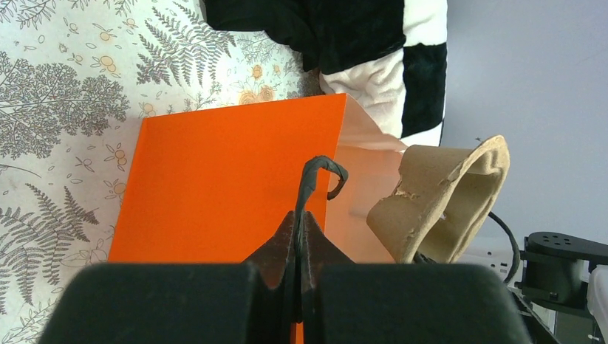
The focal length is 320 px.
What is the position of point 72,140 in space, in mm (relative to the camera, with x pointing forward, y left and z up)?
(305, 224, 30)

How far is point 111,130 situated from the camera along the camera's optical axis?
0.331 meters

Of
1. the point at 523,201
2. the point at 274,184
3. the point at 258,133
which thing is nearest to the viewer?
the point at 274,184

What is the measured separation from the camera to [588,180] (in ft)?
2.066

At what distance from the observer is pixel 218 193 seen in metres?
0.240

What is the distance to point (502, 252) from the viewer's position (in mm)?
459

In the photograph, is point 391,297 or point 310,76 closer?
point 391,297

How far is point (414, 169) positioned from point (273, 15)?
0.375m

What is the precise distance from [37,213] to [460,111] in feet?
2.503

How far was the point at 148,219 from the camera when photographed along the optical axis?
0.275 meters

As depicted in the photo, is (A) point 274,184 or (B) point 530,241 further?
(B) point 530,241

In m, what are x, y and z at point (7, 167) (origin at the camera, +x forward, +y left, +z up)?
(0.270, 0.254, 0.004)

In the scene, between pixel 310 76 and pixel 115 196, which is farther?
pixel 310 76

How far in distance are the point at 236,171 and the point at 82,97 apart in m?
0.196

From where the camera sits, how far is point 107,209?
33.4 centimetres

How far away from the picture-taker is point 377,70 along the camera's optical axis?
488mm

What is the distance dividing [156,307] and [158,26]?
1.332ft

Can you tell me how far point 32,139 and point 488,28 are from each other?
0.754 metres

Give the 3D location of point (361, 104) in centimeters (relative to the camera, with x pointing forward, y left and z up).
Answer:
(51.8, -9.4, 11.0)

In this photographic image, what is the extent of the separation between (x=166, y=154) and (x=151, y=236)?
74mm

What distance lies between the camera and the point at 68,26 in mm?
297

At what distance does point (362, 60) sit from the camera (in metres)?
0.484

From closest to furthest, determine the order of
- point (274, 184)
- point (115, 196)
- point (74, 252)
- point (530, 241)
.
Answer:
1. point (274, 184)
2. point (74, 252)
3. point (115, 196)
4. point (530, 241)
